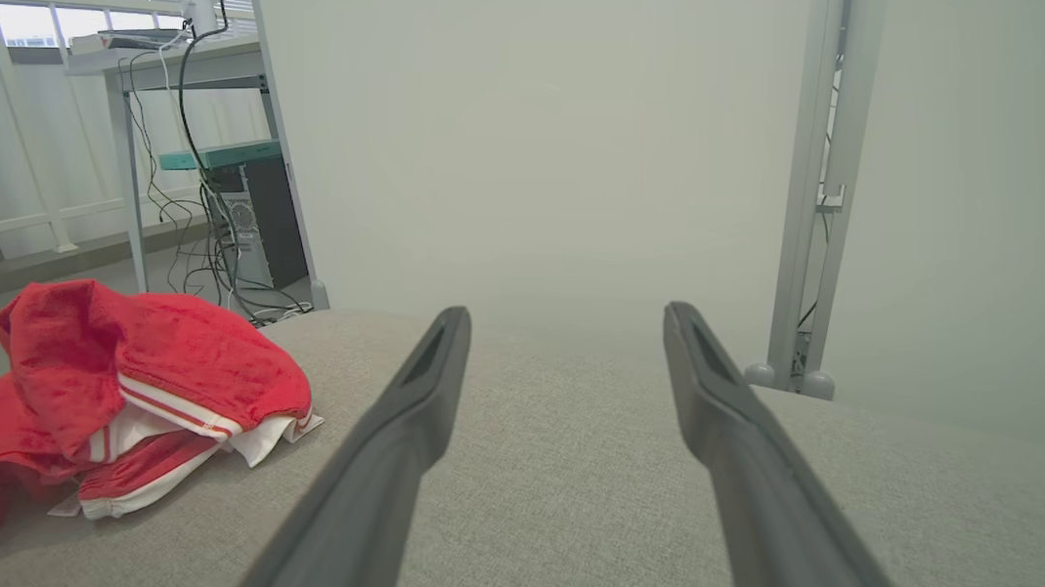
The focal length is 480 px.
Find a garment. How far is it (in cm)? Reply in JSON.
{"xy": [130, 372], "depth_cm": 29.0}
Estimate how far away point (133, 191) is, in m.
1.48
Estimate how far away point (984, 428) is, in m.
0.57
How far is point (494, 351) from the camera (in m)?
0.49
